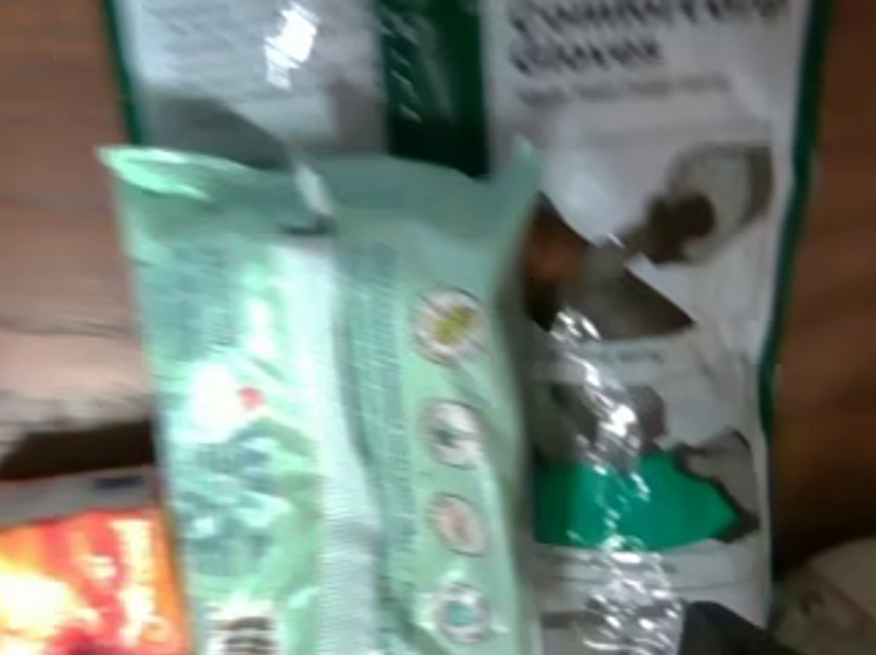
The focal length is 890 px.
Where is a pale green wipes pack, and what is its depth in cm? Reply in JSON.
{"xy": [325, 270], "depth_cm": 15.5}
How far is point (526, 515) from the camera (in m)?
0.171
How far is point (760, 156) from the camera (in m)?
0.167
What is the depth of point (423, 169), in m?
0.158
